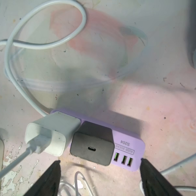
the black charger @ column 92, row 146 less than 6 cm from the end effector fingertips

yes

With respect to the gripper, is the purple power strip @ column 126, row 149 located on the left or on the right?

right

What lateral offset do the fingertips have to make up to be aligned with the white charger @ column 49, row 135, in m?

0.053 to the left

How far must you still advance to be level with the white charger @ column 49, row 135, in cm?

2.9

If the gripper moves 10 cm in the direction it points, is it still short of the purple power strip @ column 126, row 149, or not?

no

